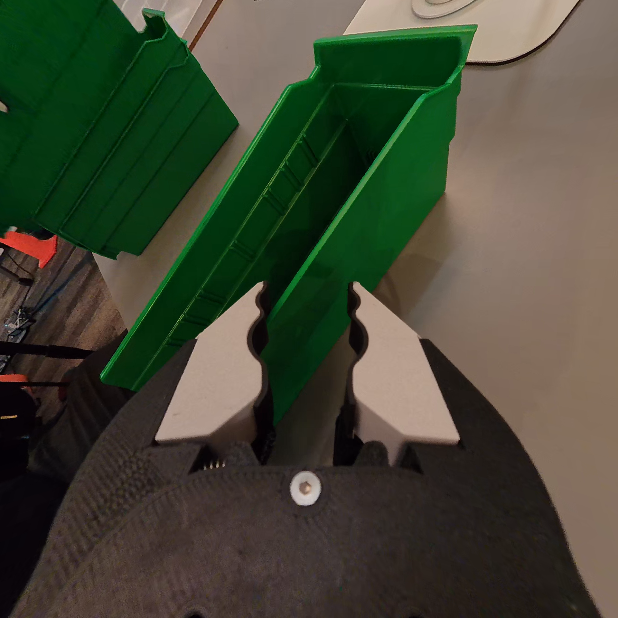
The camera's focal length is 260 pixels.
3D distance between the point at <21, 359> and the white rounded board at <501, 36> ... 377 centimetres
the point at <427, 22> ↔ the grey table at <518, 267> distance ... 27 centimetres
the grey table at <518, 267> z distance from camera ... 17 centimetres
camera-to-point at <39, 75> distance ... 26 centimetres
